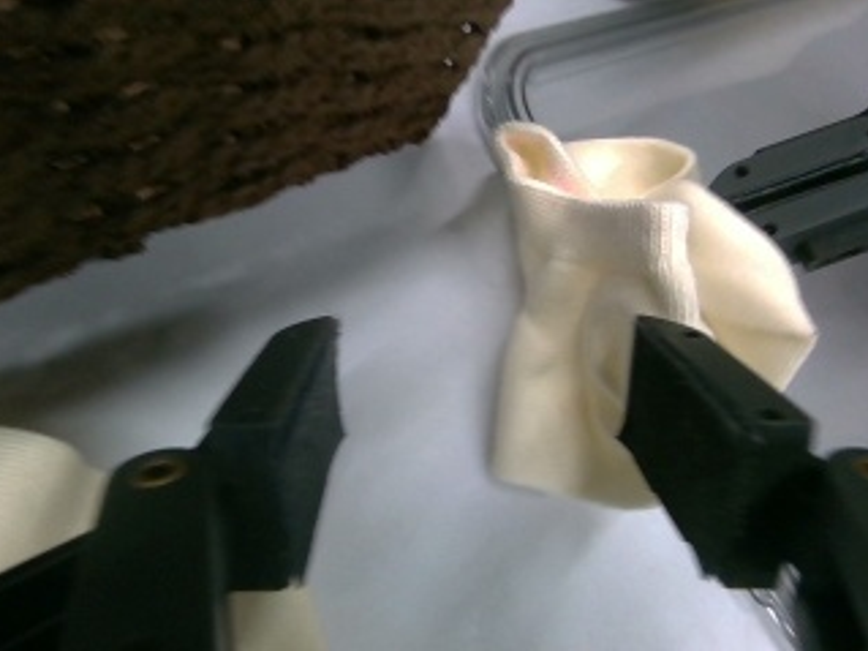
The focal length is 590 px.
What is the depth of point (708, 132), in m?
0.200
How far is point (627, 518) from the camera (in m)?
0.146
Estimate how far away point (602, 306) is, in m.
0.115
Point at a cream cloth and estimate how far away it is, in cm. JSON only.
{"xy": [638, 246], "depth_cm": 10.2}
